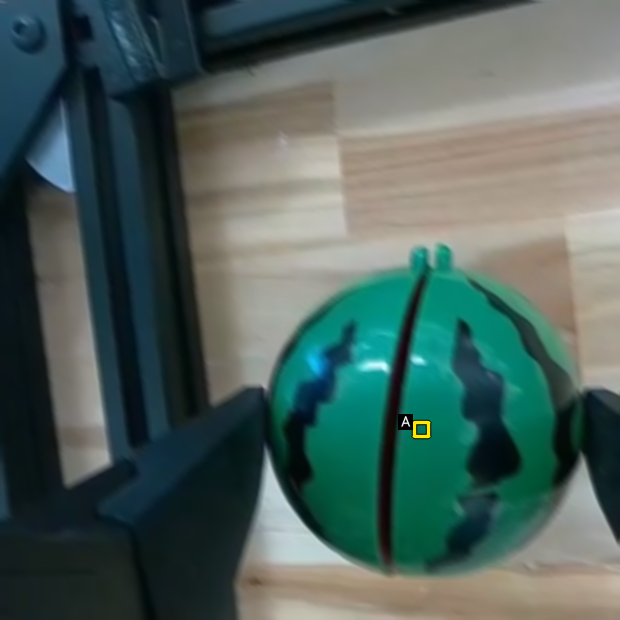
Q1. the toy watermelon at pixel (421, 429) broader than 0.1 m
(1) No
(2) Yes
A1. (1)

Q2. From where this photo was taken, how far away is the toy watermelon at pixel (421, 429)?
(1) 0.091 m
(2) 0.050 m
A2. (1)

